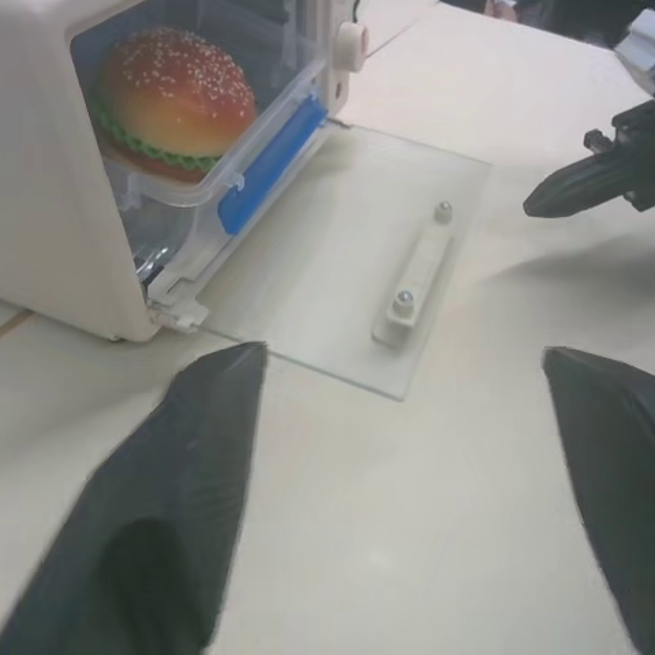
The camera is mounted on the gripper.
Operator: How far into the scene is the toy hamburger, counting from the camera?
Options: 10 inches | 3 inches | 6 inches | 2 inches
Robot: 10 inches
Operator: Is the toy hamburger more than 5.3 inches wide, edge to edge?
Options: Yes | No
Robot: No
